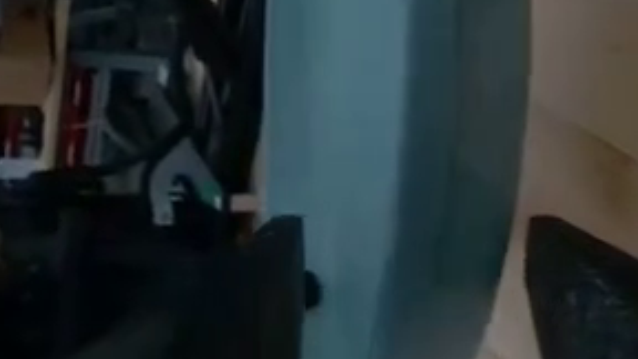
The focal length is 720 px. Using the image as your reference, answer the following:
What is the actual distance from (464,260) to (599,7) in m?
0.153

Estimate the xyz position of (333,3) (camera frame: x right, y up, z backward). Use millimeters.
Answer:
(4, 51, -204)

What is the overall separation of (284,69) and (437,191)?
143mm

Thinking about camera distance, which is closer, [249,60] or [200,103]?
[249,60]

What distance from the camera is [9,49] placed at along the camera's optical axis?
2271 millimetres

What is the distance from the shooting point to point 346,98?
20.0 centimetres

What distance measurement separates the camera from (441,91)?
89 mm

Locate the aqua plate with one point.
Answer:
(393,98)

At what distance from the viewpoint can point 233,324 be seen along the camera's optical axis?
0.072m

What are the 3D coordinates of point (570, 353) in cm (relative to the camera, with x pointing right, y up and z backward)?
(3.2, -2.2, -9.0)

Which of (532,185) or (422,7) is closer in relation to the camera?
(422,7)

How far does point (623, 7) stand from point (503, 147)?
141mm

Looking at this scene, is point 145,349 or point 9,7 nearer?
point 145,349

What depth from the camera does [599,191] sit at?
21.9 cm

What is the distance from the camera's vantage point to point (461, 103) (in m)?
0.089

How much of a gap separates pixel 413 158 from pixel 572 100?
156 mm

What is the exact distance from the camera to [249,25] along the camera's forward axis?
17.33 inches

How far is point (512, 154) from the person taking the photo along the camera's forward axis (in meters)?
0.097
